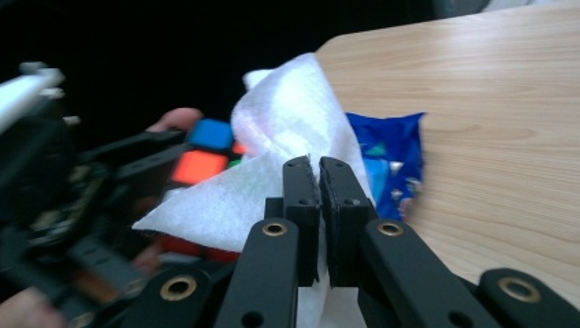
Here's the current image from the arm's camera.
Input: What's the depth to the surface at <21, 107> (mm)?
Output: 117 millimeters
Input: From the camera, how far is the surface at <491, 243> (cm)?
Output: 20 centimeters
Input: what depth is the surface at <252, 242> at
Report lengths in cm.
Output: 7 centimeters
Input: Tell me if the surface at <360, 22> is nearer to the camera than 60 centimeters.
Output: No
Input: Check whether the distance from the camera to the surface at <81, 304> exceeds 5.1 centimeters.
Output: Yes
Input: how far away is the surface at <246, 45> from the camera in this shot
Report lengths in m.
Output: 1.12 meters
